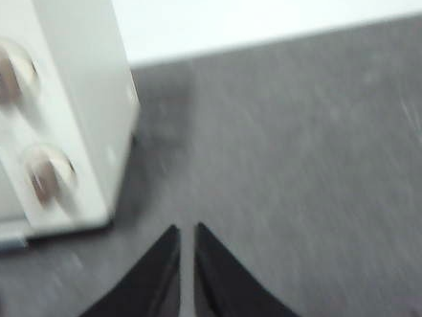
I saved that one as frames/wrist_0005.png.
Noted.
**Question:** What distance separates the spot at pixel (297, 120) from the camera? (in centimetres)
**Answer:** 47.9cm

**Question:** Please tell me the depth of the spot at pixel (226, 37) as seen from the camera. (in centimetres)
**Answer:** 69.7cm

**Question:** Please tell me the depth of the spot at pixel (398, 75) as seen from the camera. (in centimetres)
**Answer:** 53.2cm

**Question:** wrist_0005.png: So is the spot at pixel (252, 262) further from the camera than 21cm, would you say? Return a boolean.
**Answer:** true

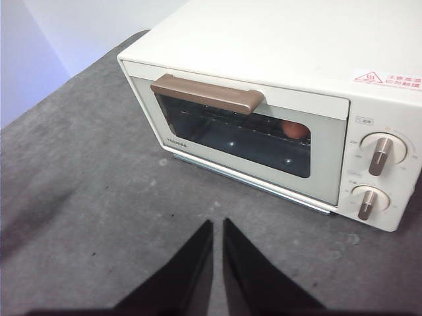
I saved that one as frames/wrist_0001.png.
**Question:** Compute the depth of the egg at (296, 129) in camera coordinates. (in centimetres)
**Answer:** 32.8cm

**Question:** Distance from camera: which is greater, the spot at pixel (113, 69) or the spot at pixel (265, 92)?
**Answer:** the spot at pixel (113, 69)

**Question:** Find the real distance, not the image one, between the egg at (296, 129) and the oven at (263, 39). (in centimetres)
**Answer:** 10.7cm

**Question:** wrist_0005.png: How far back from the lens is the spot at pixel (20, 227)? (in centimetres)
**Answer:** 33.8cm

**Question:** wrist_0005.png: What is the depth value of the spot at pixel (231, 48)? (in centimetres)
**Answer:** 70.7cm

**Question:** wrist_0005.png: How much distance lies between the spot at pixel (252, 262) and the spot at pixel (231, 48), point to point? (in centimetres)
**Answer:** 46.8cm

